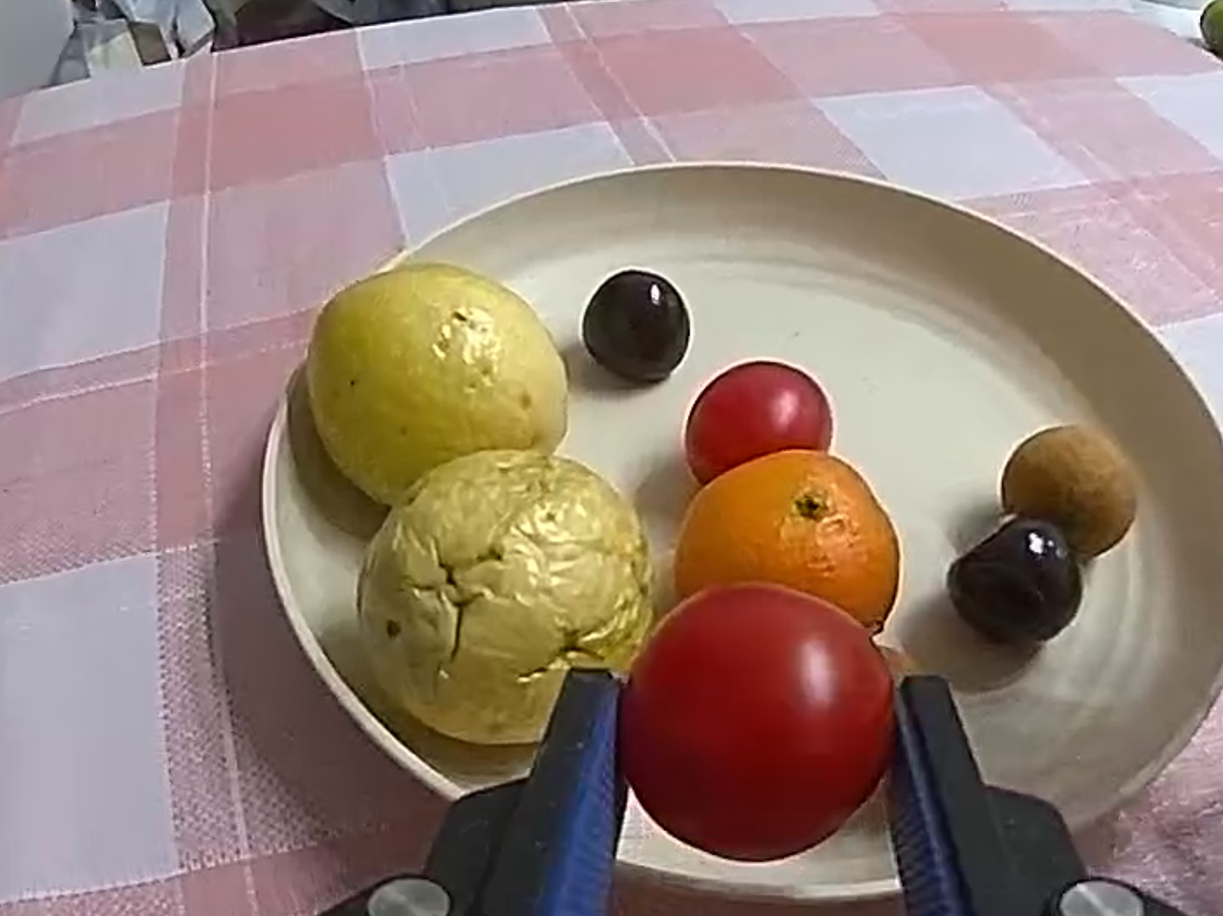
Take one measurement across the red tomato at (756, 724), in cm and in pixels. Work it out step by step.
Real size: about 3.3 cm
Edges: (695, 846), (819, 599)
Size in the image = sqrt((819 - 695)^2 + (846 - 599)^2) = 276 px
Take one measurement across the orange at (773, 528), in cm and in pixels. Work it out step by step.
Real size: about 4.4 cm
Edges: (687, 514), (898, 549)
Size in the image = sqrt((898 - 687)^2 + (549 - 514)^2) = 214 px
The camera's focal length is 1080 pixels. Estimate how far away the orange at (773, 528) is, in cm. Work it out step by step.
Distance = focal length * real size / size in the image = 1080 * 4.4 / 214 = 22.2 cm
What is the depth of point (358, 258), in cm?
33.4
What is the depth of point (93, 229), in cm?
33.8
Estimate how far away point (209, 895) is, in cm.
17.8
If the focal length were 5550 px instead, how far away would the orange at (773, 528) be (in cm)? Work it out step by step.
Distance = focal length * real size / size in the image = 5550 * 4.4 / 214 = 114.1 cm
